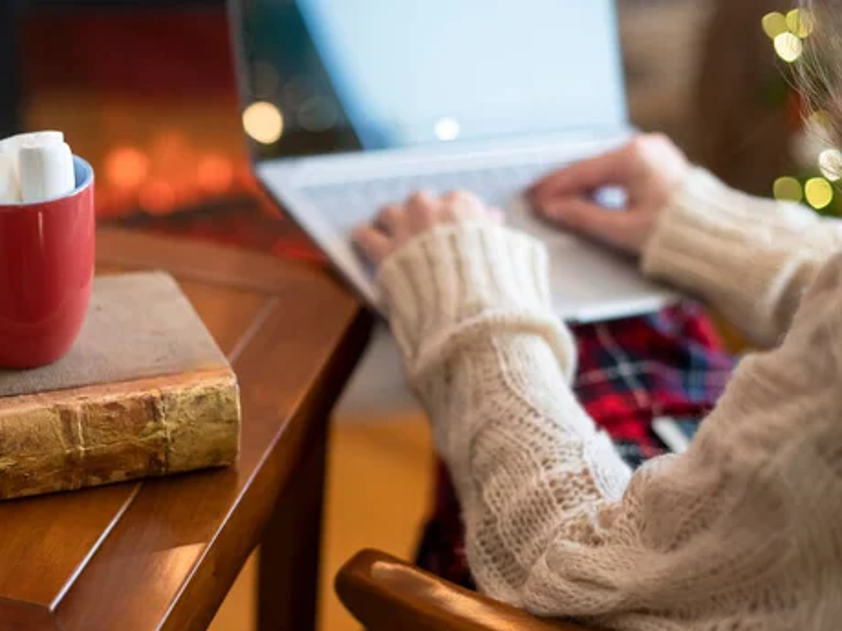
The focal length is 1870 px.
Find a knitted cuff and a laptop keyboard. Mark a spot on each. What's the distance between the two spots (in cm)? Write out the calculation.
Knitted cuff: pixel (471, 286), depth ~ 119.1 cm
Laptop keyboard: pixel (399, 189), depth ~ 145.7 cm
Offset in the image plane ~ 9.2 cm
Depth offset = 145.7 - 119.1 = 26.6 cm
Distance = sqrt(offset in the image plane**2 + depth offset**2) = sqrt(9.2**2 + 26.6**2) = 28.1 cm
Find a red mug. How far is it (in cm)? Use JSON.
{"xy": [15, 269], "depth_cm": 100.8}
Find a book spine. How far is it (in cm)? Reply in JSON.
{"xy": [48, 443], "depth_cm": 100.8}
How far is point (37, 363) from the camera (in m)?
1.04
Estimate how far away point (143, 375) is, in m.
1.04
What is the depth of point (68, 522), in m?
1.01
